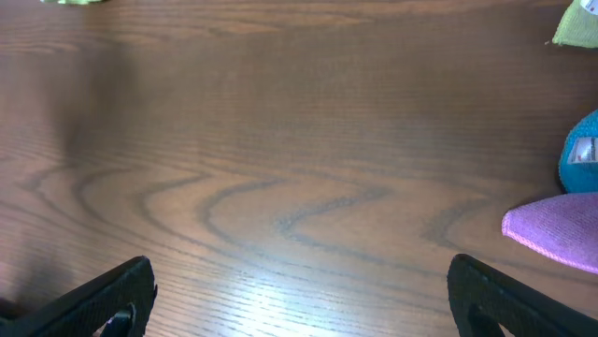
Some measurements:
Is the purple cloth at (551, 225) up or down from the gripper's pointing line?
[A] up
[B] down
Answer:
B
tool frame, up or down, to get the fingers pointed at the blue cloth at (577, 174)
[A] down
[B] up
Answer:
A
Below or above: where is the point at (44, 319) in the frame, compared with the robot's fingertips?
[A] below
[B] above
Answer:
A
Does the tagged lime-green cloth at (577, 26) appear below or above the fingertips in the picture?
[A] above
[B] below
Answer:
A
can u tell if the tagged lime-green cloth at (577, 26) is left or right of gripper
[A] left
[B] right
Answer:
B
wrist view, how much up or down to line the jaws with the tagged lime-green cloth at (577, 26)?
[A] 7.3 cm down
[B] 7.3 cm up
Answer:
B
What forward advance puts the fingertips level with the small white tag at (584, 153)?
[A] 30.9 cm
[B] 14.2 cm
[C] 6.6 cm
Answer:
B
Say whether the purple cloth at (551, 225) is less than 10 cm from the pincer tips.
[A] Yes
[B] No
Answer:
B
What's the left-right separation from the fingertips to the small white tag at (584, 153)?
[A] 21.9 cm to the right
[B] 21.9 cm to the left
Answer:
A
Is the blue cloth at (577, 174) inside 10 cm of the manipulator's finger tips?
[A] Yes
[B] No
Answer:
B
